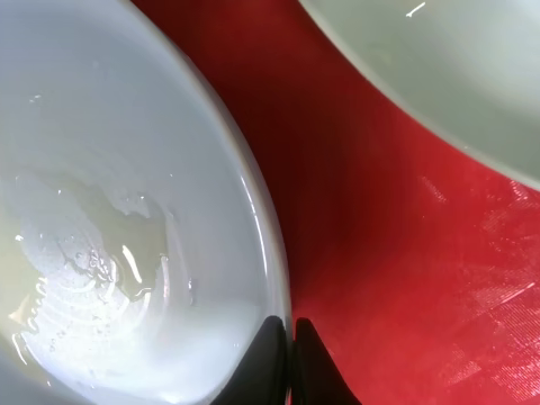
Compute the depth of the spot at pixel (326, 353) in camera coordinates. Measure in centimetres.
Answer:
7.1 centimetres
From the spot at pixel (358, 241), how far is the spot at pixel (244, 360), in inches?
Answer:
1.7 inches
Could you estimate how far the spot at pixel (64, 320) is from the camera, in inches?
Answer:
5.9 inches
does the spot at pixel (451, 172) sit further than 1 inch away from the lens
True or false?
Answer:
True
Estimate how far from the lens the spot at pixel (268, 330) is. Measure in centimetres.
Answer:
8.3 centimetres
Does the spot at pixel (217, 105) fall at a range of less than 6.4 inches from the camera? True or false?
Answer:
True
